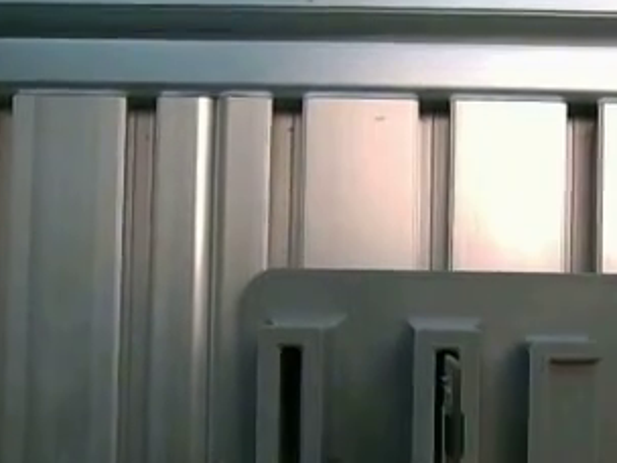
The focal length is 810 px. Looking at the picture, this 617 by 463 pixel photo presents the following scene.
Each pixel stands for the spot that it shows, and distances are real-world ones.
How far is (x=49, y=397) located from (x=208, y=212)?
0.065 meters

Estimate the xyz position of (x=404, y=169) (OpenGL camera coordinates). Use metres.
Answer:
(0.026, 0.016, -0.215)

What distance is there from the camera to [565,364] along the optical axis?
0.191 meters

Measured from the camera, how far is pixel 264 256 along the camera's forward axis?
21.7 cm

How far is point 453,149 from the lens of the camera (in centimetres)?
21.5

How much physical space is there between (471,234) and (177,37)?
0.321 feet

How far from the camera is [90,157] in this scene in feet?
0.738

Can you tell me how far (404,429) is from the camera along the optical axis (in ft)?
0.663

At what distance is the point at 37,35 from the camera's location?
23.8 cm

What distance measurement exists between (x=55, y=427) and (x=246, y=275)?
0.065 metres

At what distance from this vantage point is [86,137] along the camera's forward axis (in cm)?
22.6

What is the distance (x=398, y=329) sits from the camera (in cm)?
20.5

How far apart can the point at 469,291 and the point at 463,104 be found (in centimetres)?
5.1

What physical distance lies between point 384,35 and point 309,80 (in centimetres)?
2.4

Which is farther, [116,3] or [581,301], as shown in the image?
[116,3]

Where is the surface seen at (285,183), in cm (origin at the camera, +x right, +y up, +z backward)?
(-0.6, 1.3, -22.1)

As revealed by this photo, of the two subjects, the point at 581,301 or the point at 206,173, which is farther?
the point at 206,173

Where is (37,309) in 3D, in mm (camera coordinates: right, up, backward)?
(-72, -21, -222)

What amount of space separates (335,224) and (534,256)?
5.3cm

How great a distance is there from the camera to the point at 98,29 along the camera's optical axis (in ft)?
0.772
